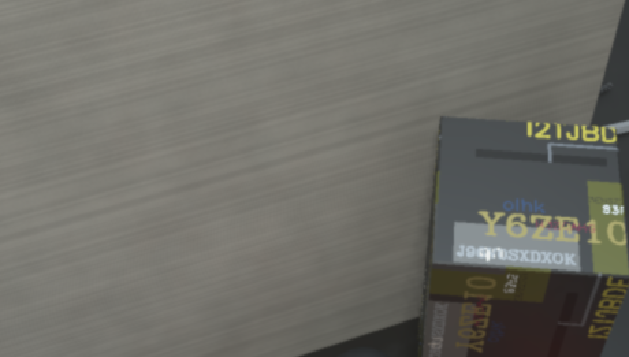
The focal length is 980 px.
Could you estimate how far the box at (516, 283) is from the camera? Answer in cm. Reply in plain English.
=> Estimated at 35.8 cm.
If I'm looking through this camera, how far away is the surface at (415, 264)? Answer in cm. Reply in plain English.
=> Depth: 50.1 cm.
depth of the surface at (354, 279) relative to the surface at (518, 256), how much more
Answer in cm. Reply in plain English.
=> Looks like 13.9 cm.
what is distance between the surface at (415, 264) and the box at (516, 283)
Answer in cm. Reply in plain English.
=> I get 14.6 cm.
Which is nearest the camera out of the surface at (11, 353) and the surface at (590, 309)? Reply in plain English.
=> It looks like the surface at (590, 309) is nearer.
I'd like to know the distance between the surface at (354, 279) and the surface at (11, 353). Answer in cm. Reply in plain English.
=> Somewhere around 16.5 cm.
